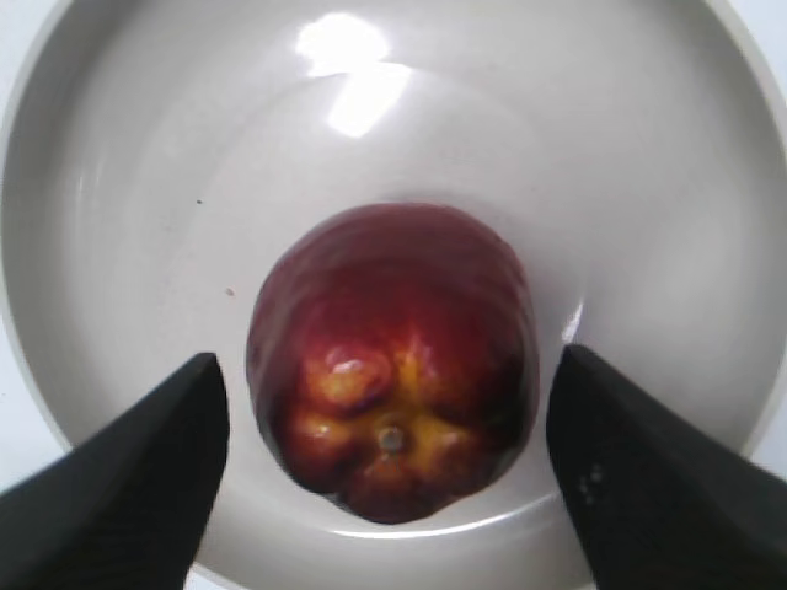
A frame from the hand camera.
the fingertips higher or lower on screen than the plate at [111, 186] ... lower
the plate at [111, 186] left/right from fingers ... 0.078 m to the left
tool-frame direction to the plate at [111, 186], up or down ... up
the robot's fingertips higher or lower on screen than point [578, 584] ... higher
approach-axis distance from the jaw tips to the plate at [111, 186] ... 0.069 m
